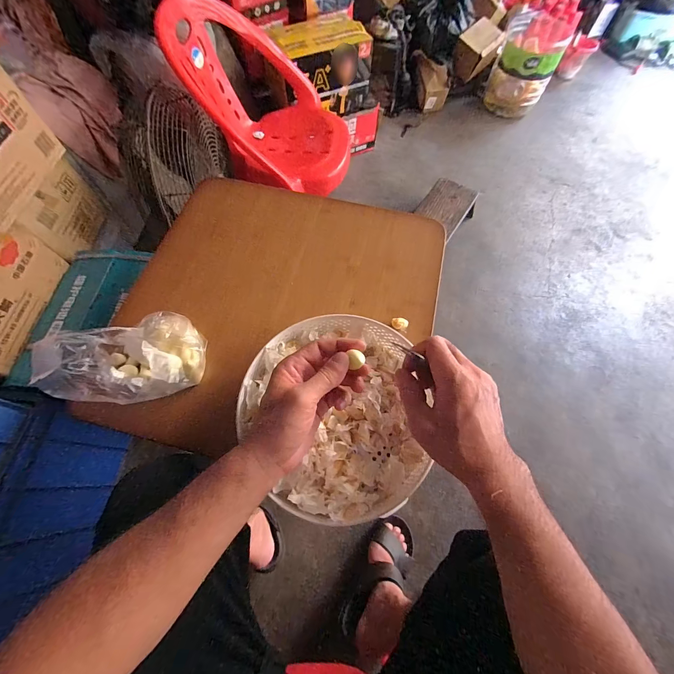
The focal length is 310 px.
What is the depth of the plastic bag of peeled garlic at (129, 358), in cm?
39.1
